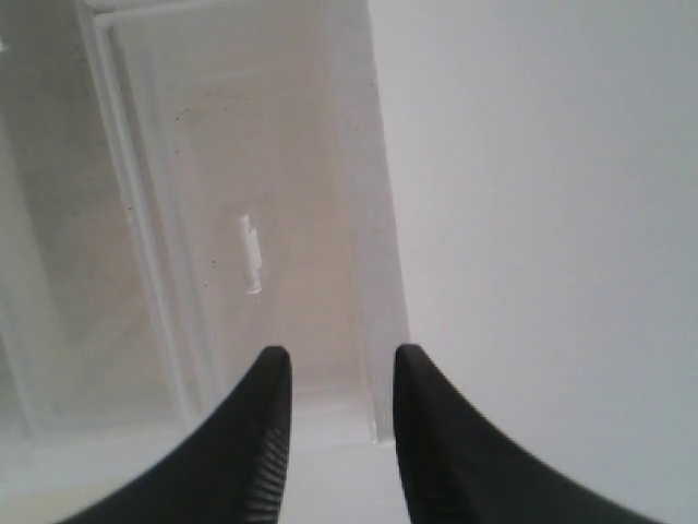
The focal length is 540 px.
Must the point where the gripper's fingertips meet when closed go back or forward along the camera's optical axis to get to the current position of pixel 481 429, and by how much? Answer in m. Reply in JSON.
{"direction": "back", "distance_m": 0.037}

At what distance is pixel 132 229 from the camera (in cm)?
21.3

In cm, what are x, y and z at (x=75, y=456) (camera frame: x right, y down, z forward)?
(-11.7, 9.3, 23.4)

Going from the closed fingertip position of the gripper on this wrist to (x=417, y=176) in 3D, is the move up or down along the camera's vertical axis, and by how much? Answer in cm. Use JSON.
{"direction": "up", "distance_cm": 5.6}

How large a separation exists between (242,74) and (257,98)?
10mm

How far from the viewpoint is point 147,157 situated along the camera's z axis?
0.208m

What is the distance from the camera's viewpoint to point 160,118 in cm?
20.6

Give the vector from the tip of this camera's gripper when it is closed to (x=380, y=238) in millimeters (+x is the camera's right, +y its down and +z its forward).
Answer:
(13, -33, 87)

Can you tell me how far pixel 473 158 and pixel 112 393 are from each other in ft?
0.580

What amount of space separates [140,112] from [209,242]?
0.055 meters

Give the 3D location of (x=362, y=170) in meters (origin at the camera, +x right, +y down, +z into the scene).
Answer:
(0.006, -0.026, 0.202)

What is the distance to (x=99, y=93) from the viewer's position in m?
0.200

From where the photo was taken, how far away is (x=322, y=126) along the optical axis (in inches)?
7.86

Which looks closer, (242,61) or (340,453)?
(242,61)

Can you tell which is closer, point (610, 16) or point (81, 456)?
point (610, 16)

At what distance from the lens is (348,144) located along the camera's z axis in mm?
199

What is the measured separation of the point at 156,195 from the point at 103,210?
2.1 cm

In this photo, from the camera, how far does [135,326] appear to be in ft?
0.729

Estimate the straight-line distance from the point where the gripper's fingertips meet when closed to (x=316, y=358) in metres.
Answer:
0.107

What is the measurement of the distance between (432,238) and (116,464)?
0.167m

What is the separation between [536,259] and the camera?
21.4 cm

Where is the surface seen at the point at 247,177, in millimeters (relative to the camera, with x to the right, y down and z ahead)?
(-39, -24, 208)

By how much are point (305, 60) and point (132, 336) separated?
0.131 meters

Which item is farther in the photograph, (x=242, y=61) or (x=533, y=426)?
(x=533, y=426)

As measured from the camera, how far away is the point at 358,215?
206 millimetres
